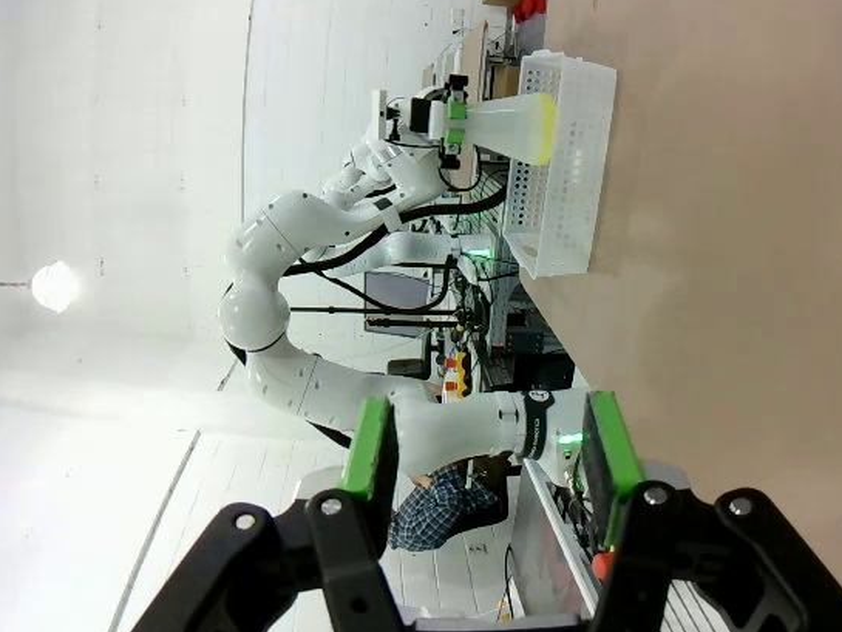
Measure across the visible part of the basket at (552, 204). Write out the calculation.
True size ≈ 27.4 cm
Edges: (546, 275), (570, 59)
Size in the image = √((570 − 546)² + (275 − 59)²) = 217 px
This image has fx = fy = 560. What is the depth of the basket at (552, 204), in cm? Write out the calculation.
Depth = focal length × true size / size in the image = 560 × 27.4 / 217 = 70.7 cm
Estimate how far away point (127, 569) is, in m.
2.36
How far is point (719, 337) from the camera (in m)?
0.43
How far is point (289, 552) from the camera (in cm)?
9.6
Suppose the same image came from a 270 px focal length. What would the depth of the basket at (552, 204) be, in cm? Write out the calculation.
Depth = focal length × true size / size in the image = 270 × 27.4 / 217 = 34.1 cm
